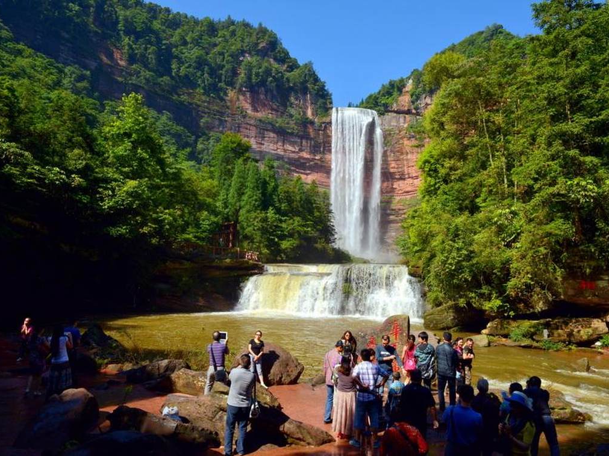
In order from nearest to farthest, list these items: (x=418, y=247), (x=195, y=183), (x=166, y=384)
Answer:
(x=166, y=384) < (x=418, y=247) < (x=195, y=183)

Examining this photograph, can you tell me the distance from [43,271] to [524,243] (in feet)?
78.3

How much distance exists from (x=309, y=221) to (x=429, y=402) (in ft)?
155

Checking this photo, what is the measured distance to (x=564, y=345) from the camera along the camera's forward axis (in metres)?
16.9

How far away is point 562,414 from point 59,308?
24.7m

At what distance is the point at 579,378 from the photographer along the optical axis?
40.6 ft

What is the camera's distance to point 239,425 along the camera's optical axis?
6061 mm

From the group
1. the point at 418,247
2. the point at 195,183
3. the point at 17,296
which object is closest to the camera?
the point at 17,296

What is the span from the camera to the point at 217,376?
8315 mm

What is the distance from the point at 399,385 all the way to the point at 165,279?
983 inches

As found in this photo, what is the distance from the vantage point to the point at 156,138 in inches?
1179

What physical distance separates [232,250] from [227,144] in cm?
2473

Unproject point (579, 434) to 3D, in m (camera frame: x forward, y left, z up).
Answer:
(7.69, -5.18, -3.90)

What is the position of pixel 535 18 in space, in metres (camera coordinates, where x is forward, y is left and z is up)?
(19.75, -11.16, 10.15)

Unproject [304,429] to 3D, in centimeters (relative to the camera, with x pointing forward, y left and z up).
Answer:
(660, 0, -324)

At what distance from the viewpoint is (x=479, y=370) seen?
12.9 meters

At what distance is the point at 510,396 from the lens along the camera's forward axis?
5792mm

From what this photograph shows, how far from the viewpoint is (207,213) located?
3963 cm

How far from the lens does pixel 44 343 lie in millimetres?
8939

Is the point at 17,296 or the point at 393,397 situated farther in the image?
the point at 17,296

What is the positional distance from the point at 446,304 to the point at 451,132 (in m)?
11.4

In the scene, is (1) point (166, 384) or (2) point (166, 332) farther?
(2) point (166, 332)

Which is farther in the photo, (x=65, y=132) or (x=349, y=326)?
(x=65, y=132)
